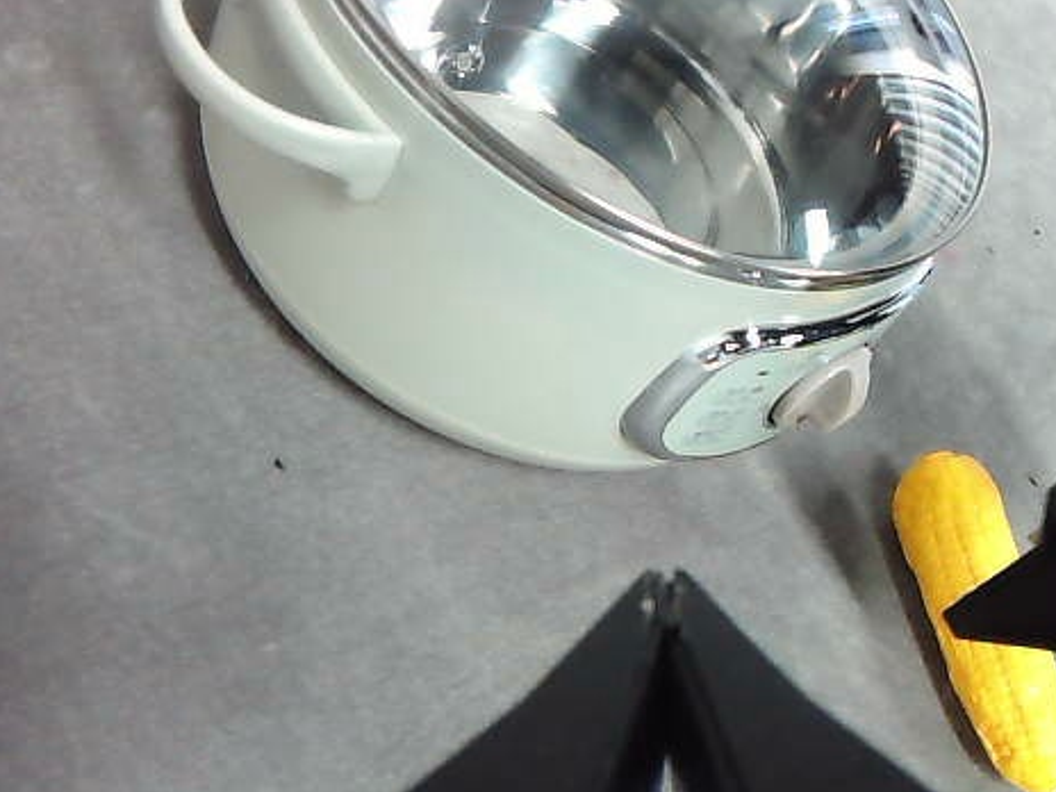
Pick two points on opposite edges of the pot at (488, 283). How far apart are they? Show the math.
Physical size ≈ 25.3 cm
Opposite edges: (205, 160), (986, 160)
Size in the image = 986 - 205 = 781 px
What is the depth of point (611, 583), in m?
0.364
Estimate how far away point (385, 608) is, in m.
0.322
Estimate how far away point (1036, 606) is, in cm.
35.2
